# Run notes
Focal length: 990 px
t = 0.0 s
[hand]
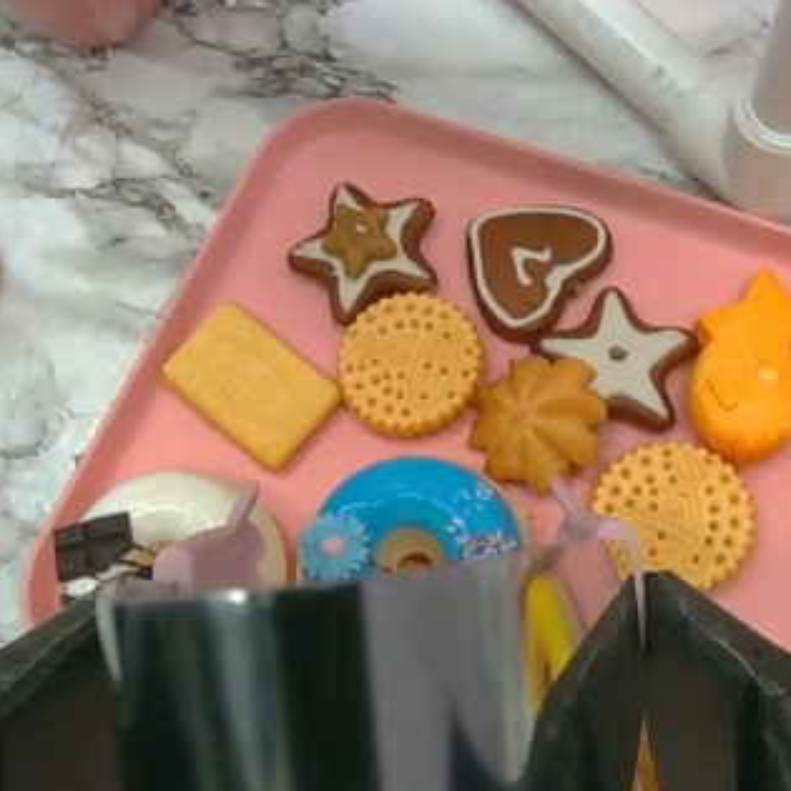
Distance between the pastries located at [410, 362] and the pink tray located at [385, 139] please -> 9.3 centimetres
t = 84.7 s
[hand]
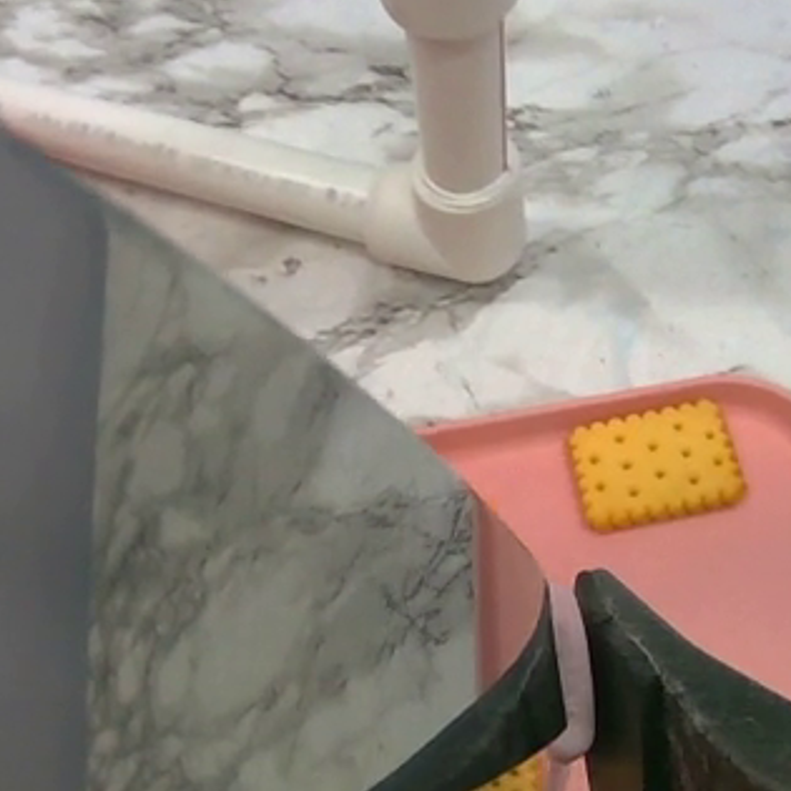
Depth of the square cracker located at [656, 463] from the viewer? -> 29.0 centimetres
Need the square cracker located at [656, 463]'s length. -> 4.7 centimetres
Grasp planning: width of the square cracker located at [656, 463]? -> 3.3 centimetres
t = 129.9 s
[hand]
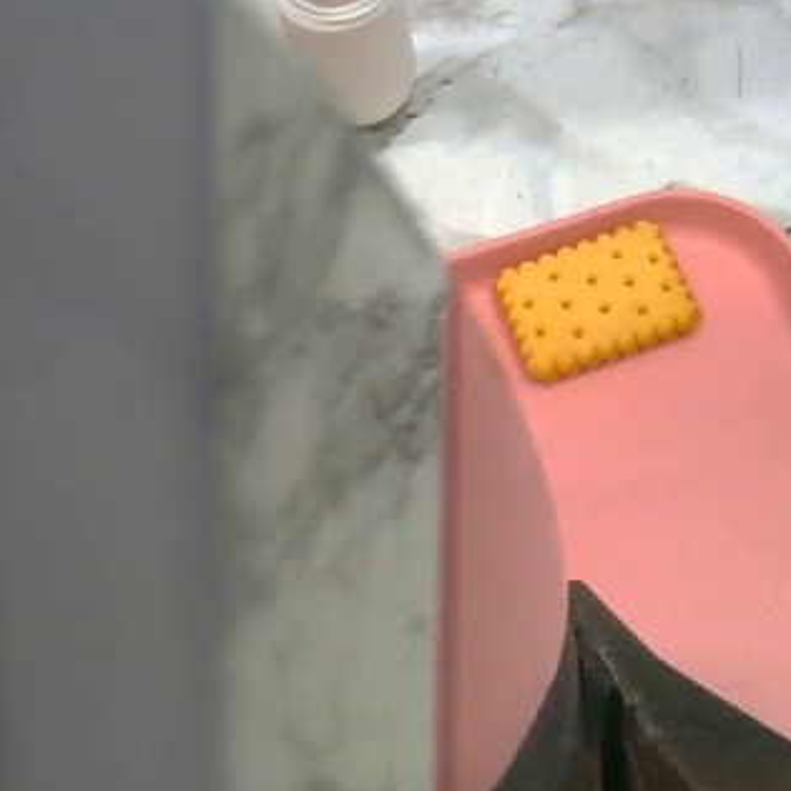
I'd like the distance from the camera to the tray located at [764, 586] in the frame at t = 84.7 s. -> 28.0 centimetres
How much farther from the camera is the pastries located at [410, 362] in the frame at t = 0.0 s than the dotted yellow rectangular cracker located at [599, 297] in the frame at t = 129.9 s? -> 5.9 centimetres
